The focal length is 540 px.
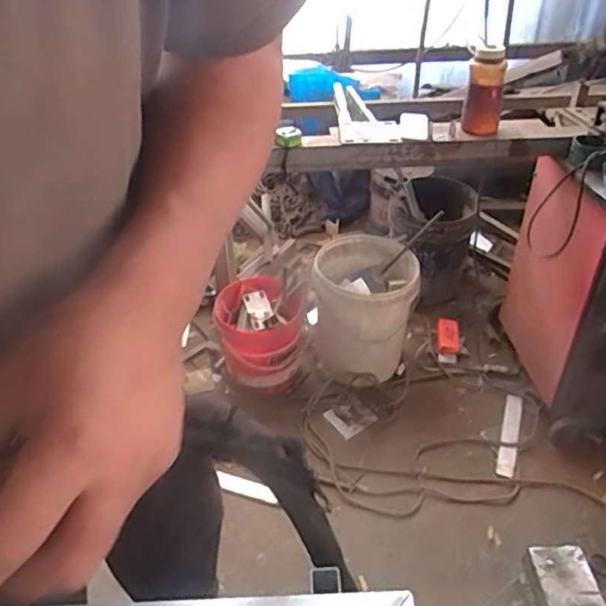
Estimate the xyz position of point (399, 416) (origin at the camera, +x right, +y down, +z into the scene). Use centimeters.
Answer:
(30.6, 35.6, 173.4)

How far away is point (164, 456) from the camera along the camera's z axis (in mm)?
250

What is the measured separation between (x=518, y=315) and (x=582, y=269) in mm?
478

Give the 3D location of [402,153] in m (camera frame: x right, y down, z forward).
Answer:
(0.256, -0.383, 1.358)

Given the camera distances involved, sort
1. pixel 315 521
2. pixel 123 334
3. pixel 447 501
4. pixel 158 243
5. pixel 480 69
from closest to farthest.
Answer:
1. pixel 123 334
2. pixel 158 243
3. pixel 315 521
4. pixel 480 69
5. pixel 447 501

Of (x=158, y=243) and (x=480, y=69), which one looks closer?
(x=158, y=243)

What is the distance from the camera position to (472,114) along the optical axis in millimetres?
1382

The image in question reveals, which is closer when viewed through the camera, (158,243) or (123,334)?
(123,334)

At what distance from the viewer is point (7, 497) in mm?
210

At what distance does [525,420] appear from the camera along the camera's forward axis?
5.727ft

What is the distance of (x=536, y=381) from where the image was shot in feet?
5.743

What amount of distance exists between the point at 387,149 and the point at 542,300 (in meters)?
0.680

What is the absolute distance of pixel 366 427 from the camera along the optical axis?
1680 mm

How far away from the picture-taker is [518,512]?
4.668 ft

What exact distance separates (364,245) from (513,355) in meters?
0.657

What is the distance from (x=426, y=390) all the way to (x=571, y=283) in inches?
23.33

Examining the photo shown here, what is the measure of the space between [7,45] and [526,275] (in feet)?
5.694

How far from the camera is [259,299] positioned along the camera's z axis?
172.4cm

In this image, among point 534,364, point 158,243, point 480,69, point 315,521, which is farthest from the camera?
point 534,364

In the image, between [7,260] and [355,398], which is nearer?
[7,260]

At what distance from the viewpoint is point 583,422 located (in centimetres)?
160.0

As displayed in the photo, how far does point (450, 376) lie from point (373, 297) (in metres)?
0.531

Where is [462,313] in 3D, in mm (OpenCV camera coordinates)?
(622, 38, 2099)
